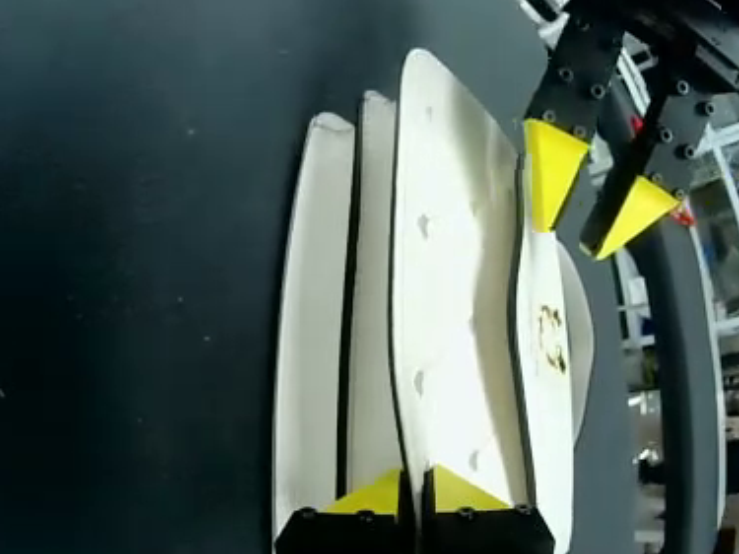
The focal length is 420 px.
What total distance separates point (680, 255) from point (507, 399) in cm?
109.9

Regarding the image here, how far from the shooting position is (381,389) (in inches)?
4.53

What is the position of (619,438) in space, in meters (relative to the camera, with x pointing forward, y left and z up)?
(0.337, -0.247, -0.158)

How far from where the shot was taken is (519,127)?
0.341 m

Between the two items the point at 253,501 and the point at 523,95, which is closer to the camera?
the point at 253,501

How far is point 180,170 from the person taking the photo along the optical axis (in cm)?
14.0

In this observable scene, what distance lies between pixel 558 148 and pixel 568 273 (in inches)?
7.66

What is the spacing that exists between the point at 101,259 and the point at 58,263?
0.016 metres

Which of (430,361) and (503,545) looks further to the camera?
(430,361)

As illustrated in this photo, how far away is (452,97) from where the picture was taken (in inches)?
5.87

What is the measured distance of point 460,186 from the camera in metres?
0.139

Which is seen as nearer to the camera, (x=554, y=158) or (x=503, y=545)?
(x=503, y=545)

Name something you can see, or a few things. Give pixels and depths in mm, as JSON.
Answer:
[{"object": "bag", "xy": [450, 277], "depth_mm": 128}]

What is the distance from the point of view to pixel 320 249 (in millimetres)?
163

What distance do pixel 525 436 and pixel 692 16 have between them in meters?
0.169

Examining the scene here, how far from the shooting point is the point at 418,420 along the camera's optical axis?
106mm

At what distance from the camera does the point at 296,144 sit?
178mm

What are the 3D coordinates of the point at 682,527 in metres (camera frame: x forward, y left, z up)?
(0.600, -0.683, -0.546)
